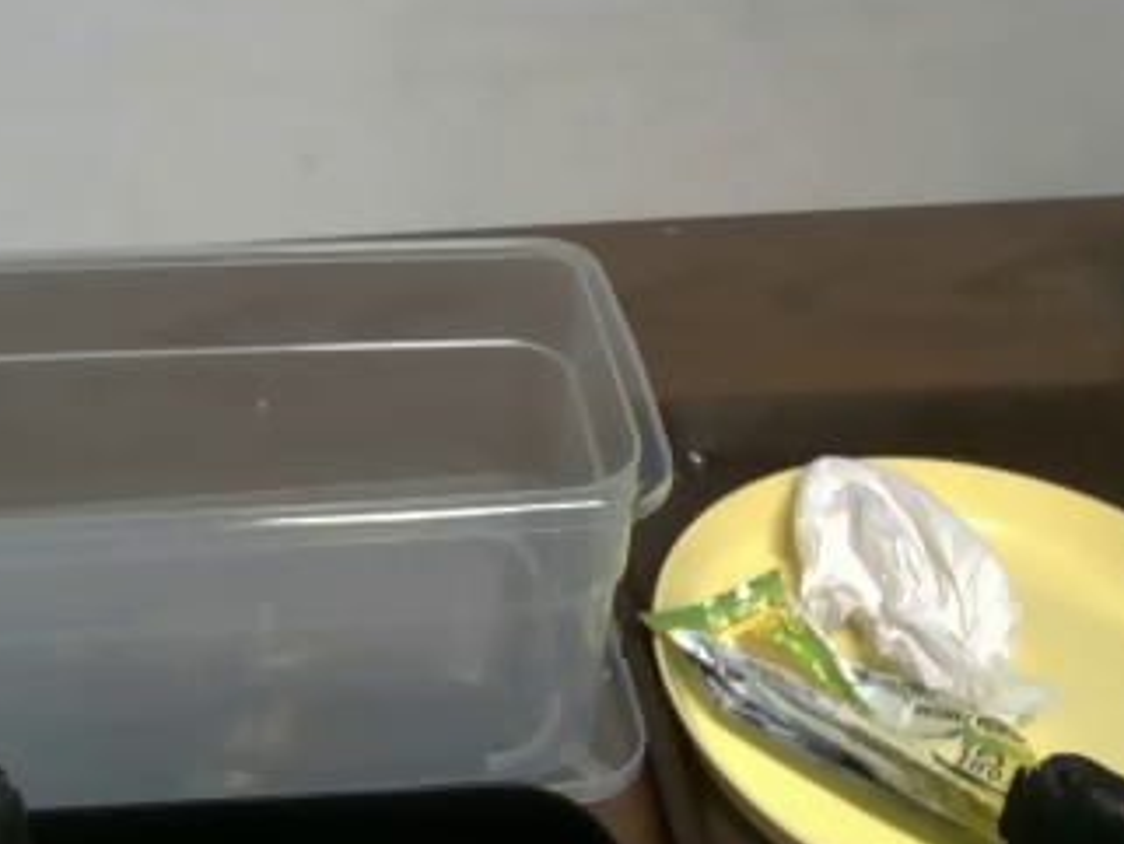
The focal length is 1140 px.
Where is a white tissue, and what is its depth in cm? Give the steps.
Location: (905, 583)
Endpoints: (796, 507), (1014, 653)
Size in pixels = √((1014 - 796)² + (653 - 507)²) = 262 px
Physical size ≈ 7.4 cm
Depth = focal length · physical size / size in pixels = 1140 · 7.4 / 262 = 32.2 cm
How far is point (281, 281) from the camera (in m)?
0.34
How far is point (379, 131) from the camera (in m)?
0.58
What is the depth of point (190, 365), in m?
0.35
